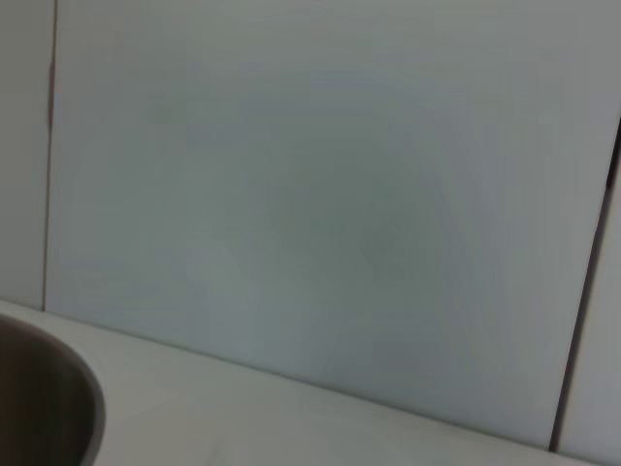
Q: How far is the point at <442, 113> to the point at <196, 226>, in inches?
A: roughly 7.5 inches
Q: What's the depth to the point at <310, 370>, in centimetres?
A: roughly 41.1 centimetres
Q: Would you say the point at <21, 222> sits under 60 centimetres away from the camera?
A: yes
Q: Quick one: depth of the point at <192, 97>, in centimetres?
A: roughly 41.0 centimetres
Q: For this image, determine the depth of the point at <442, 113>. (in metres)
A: roughly 0.352 metres
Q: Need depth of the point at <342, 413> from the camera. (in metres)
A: roughly 0.379 metres
